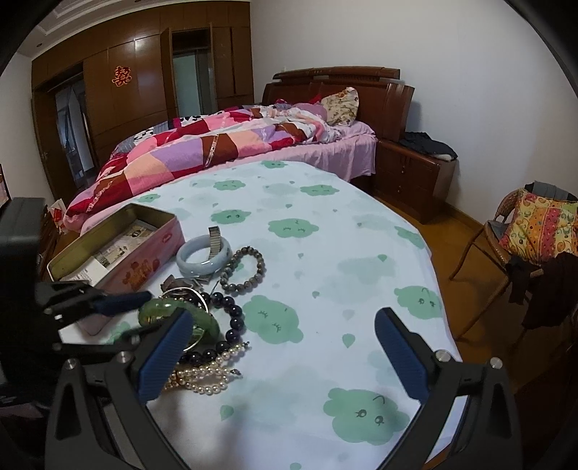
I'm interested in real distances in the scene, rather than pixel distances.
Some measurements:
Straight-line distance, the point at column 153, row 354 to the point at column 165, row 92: 3577 millimetres.
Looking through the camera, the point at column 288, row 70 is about 2196 millimetres away.
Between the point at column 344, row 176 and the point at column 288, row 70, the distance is 2019 millimetres.
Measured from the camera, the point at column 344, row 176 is 1383 millimetres away.
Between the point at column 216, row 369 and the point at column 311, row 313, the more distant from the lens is the point at column 311, row 313.
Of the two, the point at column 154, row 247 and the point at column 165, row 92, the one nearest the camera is the point at column 154, row 247.
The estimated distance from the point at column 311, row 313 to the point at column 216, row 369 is 102 millimetres.
